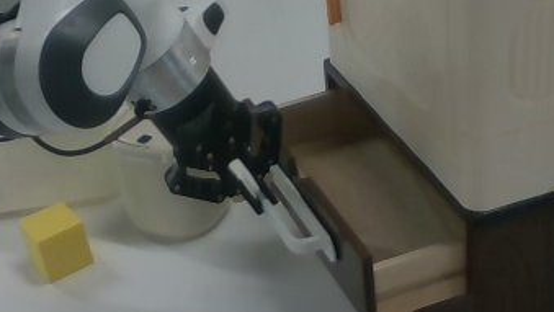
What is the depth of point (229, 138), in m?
0.924
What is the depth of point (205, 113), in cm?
88.3
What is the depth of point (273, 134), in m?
0.947
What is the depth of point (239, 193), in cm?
97.1
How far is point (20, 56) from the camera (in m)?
0.745
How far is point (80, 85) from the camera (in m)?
0.743
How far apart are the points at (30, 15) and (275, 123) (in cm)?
27.8
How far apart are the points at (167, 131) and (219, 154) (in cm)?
6.8
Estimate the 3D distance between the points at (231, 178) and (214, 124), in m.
0.080
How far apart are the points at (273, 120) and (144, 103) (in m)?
0.138
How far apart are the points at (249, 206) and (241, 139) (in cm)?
8.3
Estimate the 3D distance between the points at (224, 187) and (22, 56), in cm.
28.8
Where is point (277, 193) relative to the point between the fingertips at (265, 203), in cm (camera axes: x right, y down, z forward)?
1.1, -1.0, -1.2
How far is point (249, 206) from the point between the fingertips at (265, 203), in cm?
2.2
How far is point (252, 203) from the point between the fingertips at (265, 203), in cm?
2.4
